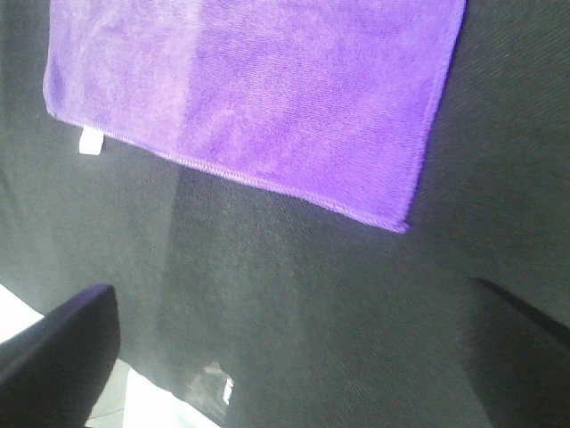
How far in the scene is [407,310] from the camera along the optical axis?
235 millimetres

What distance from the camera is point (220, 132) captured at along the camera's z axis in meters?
0.283

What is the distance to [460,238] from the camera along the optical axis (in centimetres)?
21.6

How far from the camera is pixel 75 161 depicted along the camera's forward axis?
14.37 inches

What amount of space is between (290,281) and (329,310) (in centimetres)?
2.9

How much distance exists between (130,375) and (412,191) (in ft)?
0.930

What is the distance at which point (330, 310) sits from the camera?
0.851 ft

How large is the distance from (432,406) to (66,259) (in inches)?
12.39

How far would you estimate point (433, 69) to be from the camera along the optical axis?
0.212m

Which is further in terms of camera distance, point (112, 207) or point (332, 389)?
point (112, 207)

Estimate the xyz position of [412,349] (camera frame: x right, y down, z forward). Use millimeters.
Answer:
(67, 80, 237)

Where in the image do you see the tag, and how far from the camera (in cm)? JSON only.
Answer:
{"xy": [90, 140], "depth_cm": 35.2}

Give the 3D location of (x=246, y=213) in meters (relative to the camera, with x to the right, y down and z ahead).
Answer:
(-0.025, 0.009, 0.281)

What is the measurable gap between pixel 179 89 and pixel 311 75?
98 millimetres

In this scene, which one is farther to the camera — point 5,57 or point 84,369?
point 5,57

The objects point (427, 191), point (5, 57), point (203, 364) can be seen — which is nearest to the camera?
point (427, 191)

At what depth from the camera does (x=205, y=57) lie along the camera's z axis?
281 millimetres

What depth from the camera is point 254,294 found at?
0.943 ft
